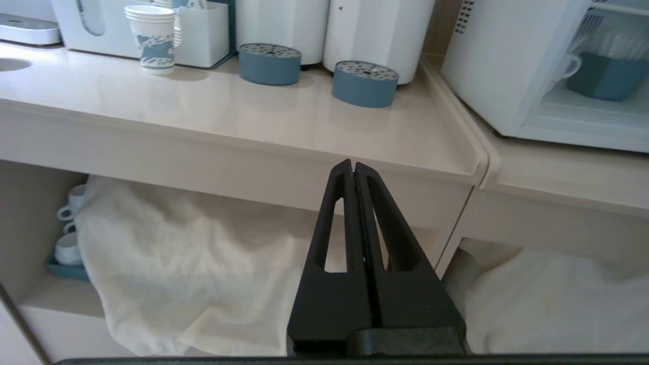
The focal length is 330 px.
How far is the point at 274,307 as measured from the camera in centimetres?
69.3

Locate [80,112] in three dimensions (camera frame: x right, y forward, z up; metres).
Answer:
(-0.316, 0.426, 0.093)

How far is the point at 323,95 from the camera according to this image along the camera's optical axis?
0.605 m

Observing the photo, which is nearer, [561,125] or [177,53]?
[561,125]

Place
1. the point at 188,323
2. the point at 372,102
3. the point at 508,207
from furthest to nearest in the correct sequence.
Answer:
the point at 188,323 → the point at 372,102 → the point at 508,207

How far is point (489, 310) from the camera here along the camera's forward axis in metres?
0.674

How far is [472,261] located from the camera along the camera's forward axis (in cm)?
70.6

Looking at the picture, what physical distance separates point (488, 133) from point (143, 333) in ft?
2.591

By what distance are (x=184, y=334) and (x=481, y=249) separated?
65.2 cm

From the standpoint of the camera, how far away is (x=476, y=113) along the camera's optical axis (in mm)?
602

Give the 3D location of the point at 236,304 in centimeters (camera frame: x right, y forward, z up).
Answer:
(-19.1, 71.5, -26.1)

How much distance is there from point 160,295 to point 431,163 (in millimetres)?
650

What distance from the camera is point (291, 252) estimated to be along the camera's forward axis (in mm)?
674

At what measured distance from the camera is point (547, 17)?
1.457 feet

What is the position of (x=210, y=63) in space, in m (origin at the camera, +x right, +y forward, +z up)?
(-0.218, 0.631, 0.234)

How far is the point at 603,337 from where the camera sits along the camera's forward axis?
2.219 ft

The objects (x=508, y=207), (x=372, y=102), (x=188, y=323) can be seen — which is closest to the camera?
(x=508, y=207)

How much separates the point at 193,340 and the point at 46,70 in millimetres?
565

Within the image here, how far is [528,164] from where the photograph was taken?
47.6cm

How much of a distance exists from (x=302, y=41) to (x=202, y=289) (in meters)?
0.578

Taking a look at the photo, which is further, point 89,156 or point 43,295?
point 43,295

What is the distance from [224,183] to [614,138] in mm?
619

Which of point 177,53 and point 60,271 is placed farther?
point 60,271
